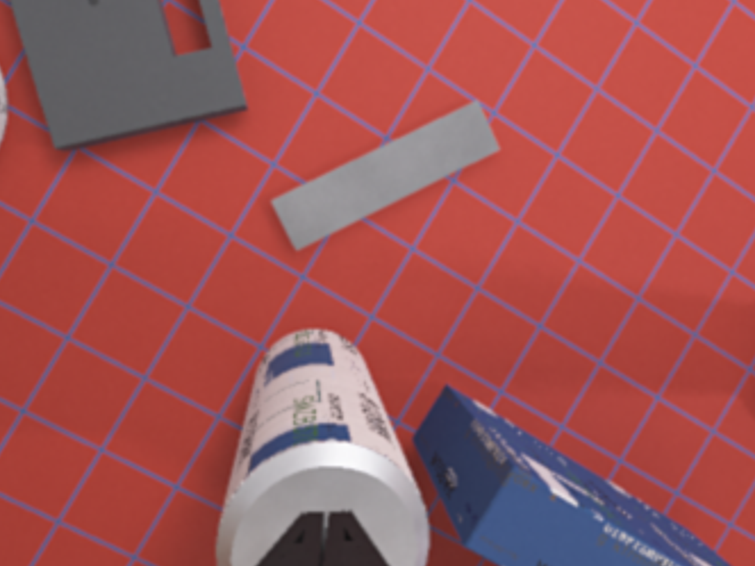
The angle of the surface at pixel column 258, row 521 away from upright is 89°.
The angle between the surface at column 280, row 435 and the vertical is 0°.
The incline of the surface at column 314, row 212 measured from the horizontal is 0°.
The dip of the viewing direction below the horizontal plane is 79°.
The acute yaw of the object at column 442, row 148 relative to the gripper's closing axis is 24°.
